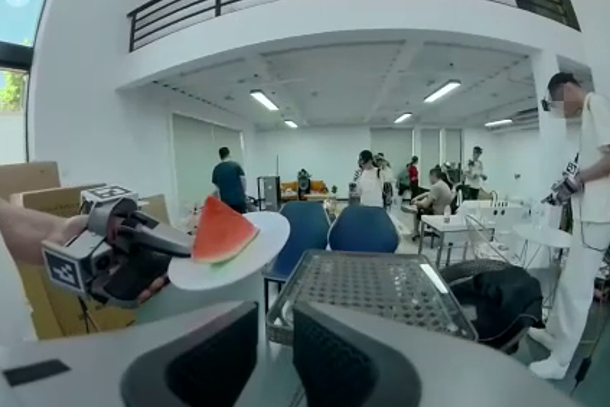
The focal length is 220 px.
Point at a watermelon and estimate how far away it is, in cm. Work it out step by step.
Position in the image: (222, 230)
Edge pixels: (198, 261), (236, 211)
Size in the image = √((236 − 198)² + (261 − 211)²) = 63 px
Real size ≈ 7.1 cm
Distance from the camera = focal length × real size ÷ size in the image = 220 × 7.1 ÷ 63 = 24.8 cm
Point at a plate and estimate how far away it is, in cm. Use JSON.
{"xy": [258, 247], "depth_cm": 23.0}
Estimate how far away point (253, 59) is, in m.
2.525
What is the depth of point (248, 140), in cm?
614.0
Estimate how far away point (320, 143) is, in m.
5.707
